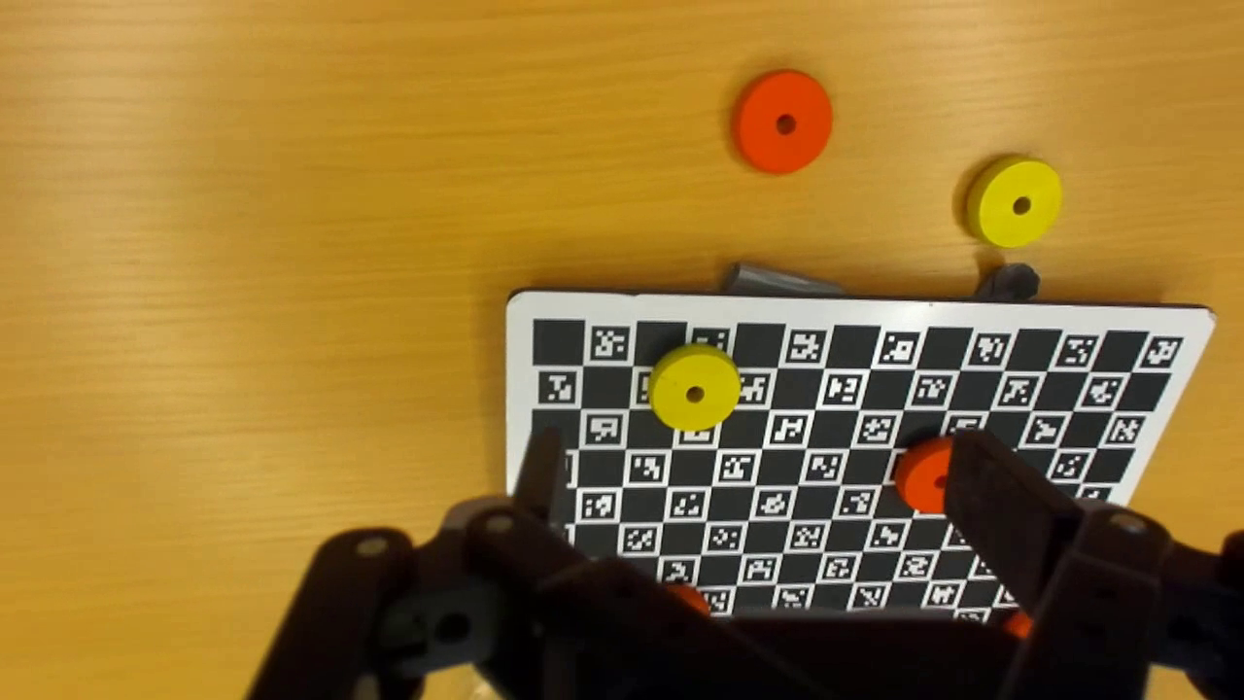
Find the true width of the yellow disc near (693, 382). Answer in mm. approx. 37 millimetres
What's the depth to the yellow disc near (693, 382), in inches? approx. 11.0 inches
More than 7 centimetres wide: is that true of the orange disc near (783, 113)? nope
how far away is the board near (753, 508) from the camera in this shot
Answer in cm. approx. 32.6 centimetres
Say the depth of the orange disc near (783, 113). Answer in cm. approx. 26.2 centimetres
